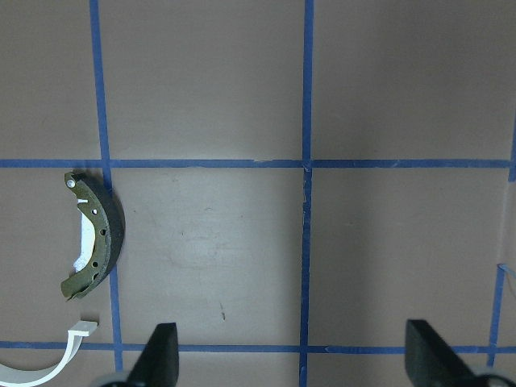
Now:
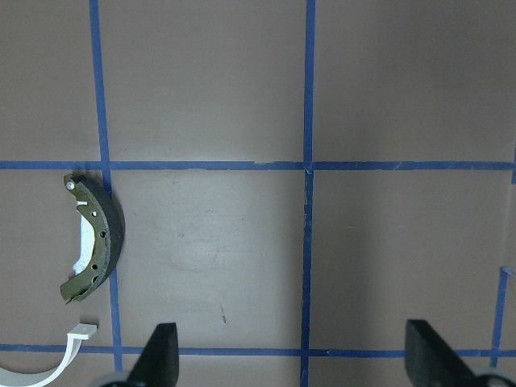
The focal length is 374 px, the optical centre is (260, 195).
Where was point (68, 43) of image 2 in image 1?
[69, 42]
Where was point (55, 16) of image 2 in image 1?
[55, 15]
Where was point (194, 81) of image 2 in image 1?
[194, 79]
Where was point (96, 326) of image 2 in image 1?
[96, 323]
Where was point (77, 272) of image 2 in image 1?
[78, 269]
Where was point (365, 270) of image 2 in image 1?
[363, 267]
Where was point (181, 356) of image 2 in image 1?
[181, 354]
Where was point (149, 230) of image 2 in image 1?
[149, 228]
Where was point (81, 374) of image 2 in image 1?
[81, 371]
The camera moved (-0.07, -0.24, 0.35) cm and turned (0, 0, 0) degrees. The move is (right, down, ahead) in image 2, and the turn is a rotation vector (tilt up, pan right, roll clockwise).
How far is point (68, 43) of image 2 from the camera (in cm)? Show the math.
In image 1: (69, 42)
Lens distortion: small
Without the rotation = (69, 42) rotated by (0, 0, 0) degrees = (69, 42)
Disparity in x = 69 - 68 = 1 px, too small to triangulate
Depth: about 42.0 cm
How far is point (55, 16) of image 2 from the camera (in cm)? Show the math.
In image 1: (55, 15)
Lens distortion: small
Without the rotation = (55, 15) rotated by (0, 0, 0) degrees = (55, 15)
Disparity in y = 15 - 16 = -1 px, too small to triangulate
Depth: about 41.5 cm
